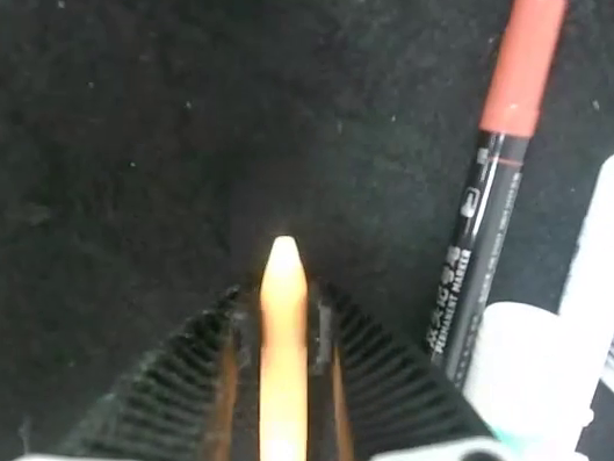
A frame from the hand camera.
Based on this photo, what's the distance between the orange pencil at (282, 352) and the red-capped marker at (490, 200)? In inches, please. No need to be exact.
2
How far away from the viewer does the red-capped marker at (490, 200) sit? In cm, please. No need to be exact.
11
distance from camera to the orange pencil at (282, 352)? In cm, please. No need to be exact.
12
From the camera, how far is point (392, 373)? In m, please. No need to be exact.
0.10
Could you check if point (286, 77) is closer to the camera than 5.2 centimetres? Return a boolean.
False
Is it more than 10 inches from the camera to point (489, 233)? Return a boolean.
False
